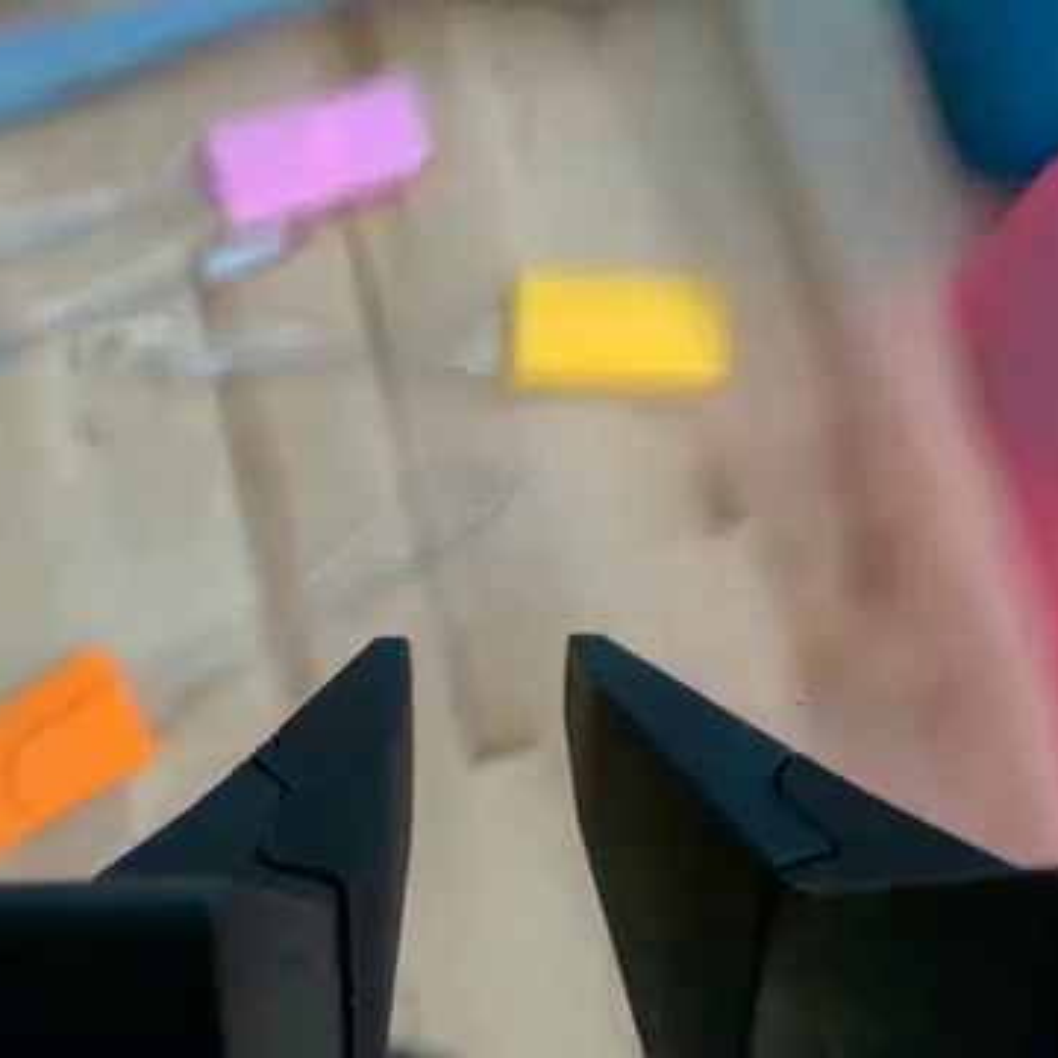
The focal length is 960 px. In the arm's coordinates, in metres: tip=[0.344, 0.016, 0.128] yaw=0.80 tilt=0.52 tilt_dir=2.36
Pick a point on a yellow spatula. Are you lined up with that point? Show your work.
Yellow spatula: pixel (618, 330)
Going straight down, the gripper lands at: (454, 681)
Offset right in the picture: about 0.045 m
Offset up in the picture: about 0.093 m
Picture right, in the arm's axes = (cos(yaw), sin(yaw)) = (cos(0.80), sin(0.80)) = (0.697, 0.717)
Picture up, in the arm's axes = (-sin(yaw), cos(yaw)) = (-0.717, 0.697)
Move = offset right * picture right + offset up * picture up = 0.045 * (0.697, 0.717) + 0.093 * (-0.717, 0.697) = (-0.035, 0.097) m
New position = tip + move = (0.344, 0.016) + (-0.035, 0.097) = (0.309, 0.113) m
Length of the move = sqrt((-0.035)^2 + 0.097^2) = 0.103 m
Lined up (within 0.02 m)? 0.103 >= 0.02, so no
